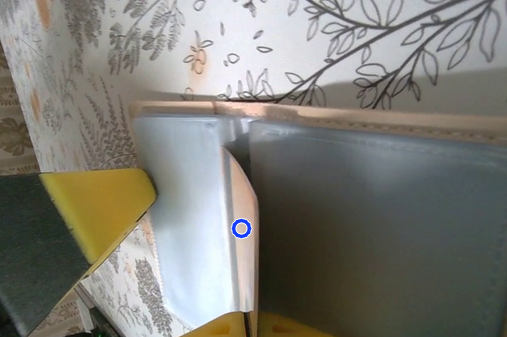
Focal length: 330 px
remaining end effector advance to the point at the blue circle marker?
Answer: ~1.9 centimetres.
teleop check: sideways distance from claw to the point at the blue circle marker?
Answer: 0.3 centimetres left.
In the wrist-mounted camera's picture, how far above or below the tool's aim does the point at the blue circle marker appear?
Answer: 2.2 centimetres up.
